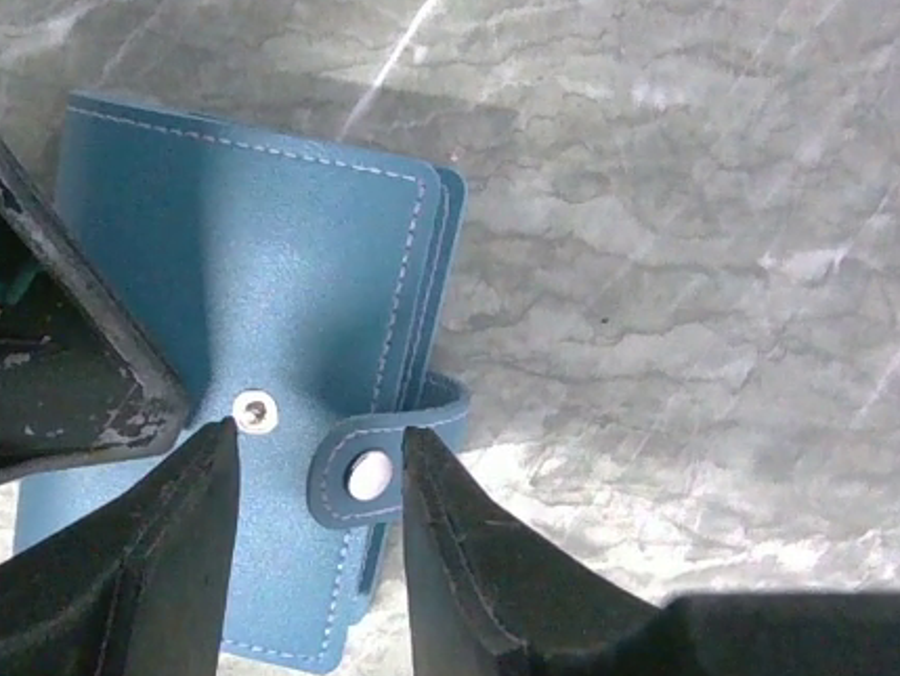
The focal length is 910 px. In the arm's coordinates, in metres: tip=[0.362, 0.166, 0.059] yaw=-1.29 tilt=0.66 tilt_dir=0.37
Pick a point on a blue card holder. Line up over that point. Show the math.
Blue card holder: at (269, 240)
Going straight down, the gripper lands at: (328, 402)
Error right in the image ≈ -0.011 m
Error up in the image ≈ 0.030 m
Image right, in the arm's axes = (cos(yaw), sin(yaw)) = (cos(-1.29), sin(-1.29)) = (0.277, -0.961)
Image up, in the arm's axes = (-sin(yaw), cos(yaw)) = (0.961, 0.277)
Move = error right * image right + error up * image up = -0.011 * (0.277, -0.961) + 0.030 * (0.961, 0.277) = (0.026, 0.019) m
Goal = tip + move = (0.362, 0.166) + (0.026, 0.019) = (0.388, 0.185) m
Length of the move = sqrt(0.026^2 + 0.019^2) = 0.032 m
Lined up before moving (within 0.02 m)? 0.032 >= 0.02, so no
